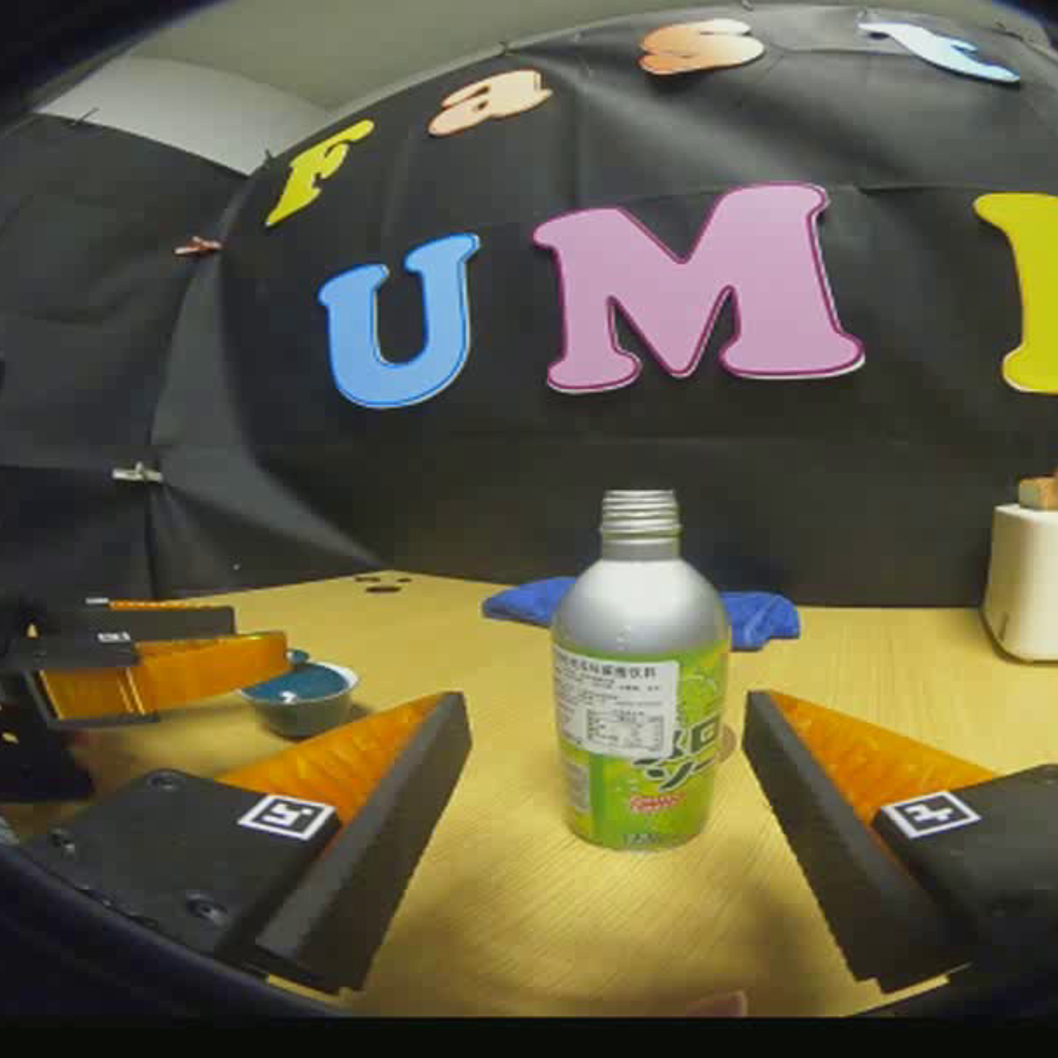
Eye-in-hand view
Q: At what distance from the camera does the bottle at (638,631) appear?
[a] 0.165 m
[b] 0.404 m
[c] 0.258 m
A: [a] 0.165 m
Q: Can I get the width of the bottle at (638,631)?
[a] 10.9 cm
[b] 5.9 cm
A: [b] 5.9 cm
